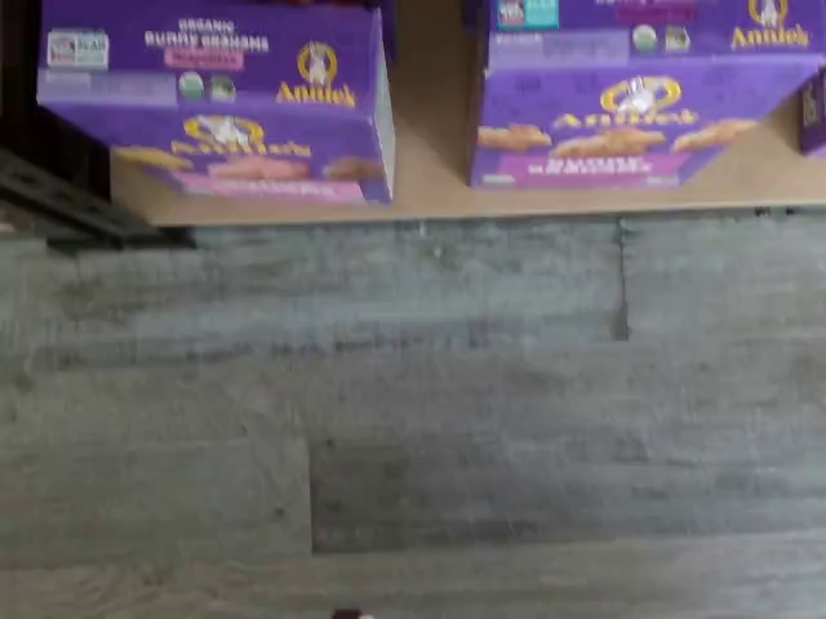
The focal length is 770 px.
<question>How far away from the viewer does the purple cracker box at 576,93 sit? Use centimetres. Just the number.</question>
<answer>34.1</answer>
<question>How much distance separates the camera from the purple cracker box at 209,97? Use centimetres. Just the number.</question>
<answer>31.6</answer>
